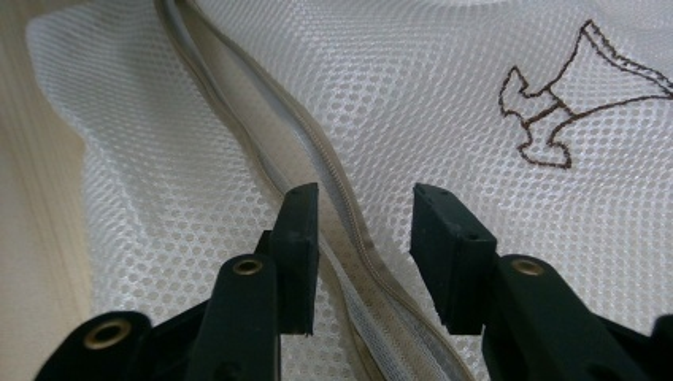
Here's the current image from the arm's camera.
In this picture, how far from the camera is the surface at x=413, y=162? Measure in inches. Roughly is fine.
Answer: Roughly 5 in.
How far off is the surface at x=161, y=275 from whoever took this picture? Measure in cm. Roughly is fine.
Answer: Roughly 11 cm.
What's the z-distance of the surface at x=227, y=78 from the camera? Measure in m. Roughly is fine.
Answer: Roughly 0.16 m.
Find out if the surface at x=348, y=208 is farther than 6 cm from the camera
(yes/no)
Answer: Yes.
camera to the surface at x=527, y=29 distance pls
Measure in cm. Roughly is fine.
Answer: Roughly 15 cm.
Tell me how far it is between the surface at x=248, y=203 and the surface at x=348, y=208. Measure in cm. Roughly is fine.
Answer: Roughly 4 cm.
